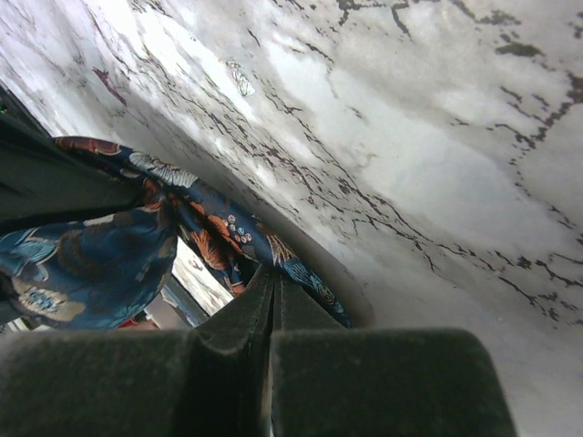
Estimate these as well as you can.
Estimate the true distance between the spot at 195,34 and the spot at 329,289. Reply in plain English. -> Measured in 3D, the distance from the spot at 195,34 to the spot at 329,289 is 0.096 metres.
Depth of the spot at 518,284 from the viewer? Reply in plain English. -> The depth of the spot at 518,284 is 0.075 metres.
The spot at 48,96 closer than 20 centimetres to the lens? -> No.
